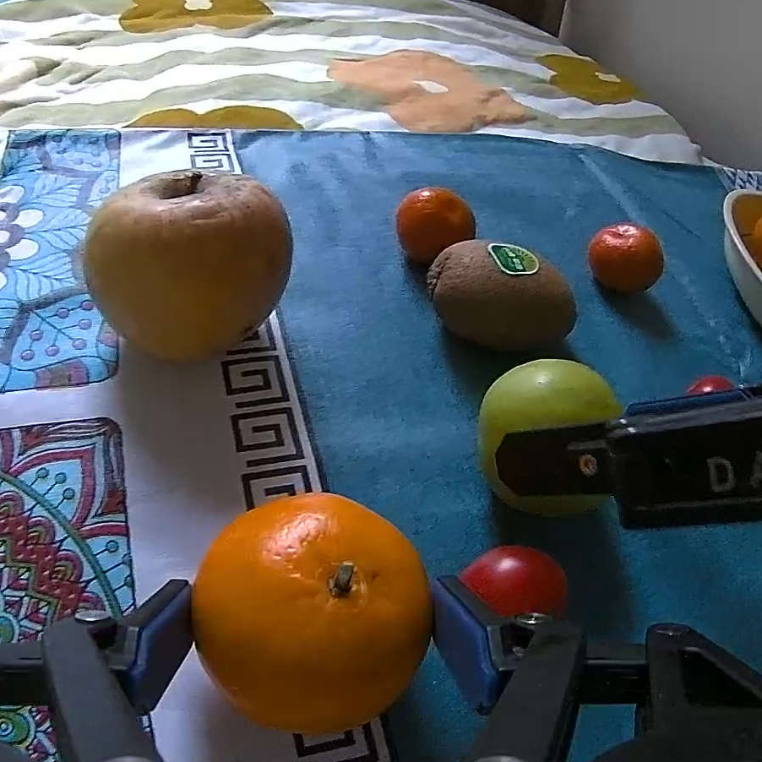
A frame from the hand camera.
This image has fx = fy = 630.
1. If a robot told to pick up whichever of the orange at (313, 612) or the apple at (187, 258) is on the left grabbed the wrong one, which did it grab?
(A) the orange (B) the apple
A
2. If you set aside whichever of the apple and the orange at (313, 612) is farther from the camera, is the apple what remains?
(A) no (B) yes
A
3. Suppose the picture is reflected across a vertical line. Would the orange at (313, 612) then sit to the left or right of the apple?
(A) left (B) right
A
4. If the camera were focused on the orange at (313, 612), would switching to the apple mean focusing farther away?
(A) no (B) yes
B
